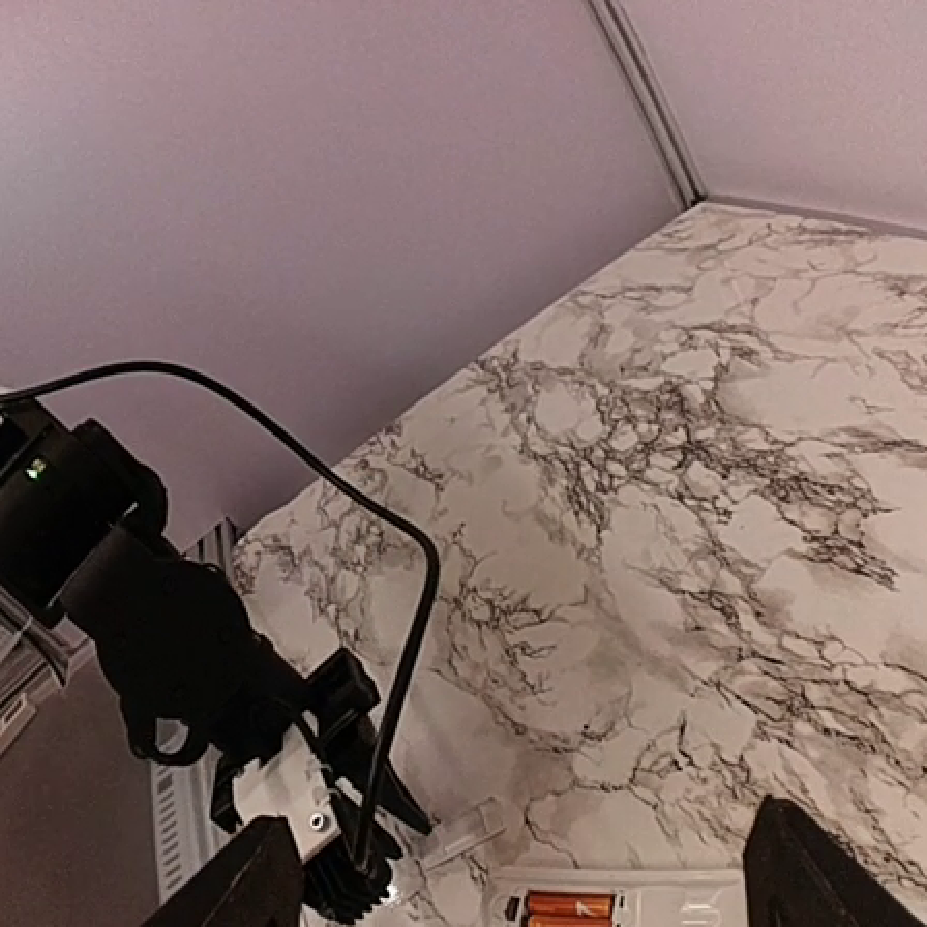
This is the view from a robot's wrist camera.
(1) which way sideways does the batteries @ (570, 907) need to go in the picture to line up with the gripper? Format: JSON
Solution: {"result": "left"}
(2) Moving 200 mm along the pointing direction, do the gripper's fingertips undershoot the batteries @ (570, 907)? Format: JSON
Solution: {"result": false}
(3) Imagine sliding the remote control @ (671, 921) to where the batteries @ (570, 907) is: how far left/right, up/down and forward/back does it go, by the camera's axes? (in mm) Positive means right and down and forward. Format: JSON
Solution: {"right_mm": -44, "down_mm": -2, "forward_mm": 15}
